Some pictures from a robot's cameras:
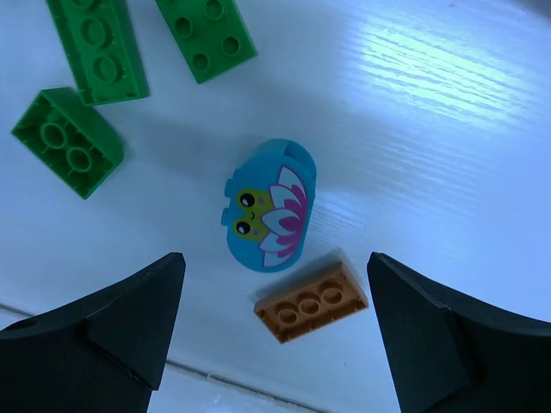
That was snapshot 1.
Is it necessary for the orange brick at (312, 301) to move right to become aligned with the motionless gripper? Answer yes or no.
No
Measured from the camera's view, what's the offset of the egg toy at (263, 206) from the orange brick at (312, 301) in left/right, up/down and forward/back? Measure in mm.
left by 28 / up by 58 / back by 49
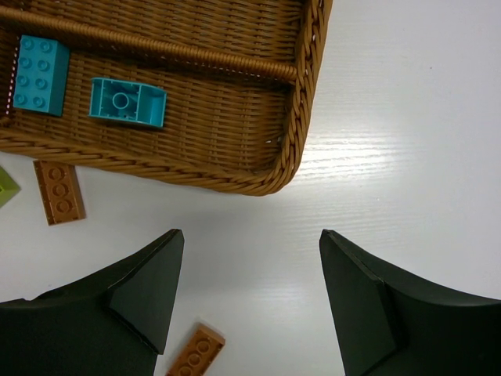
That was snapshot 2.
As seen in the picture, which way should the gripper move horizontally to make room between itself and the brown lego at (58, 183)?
right
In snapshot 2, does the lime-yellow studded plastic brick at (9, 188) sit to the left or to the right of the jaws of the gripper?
left
